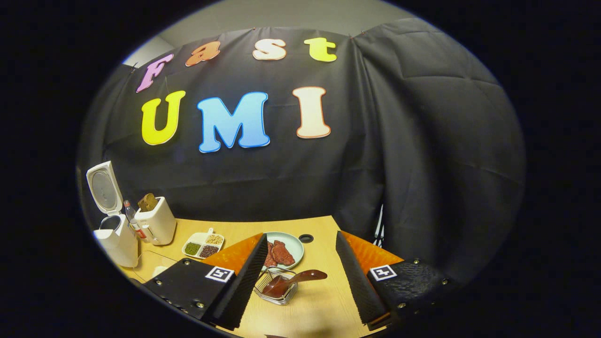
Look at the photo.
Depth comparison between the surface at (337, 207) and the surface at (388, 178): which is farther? surface at (337, 207)
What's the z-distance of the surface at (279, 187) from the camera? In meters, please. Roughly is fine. 0.70
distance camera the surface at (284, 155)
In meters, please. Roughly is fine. 0.68
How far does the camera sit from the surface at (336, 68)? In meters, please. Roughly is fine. 0.63
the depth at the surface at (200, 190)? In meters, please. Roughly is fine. 0.62
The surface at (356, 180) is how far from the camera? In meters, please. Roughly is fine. 0.73
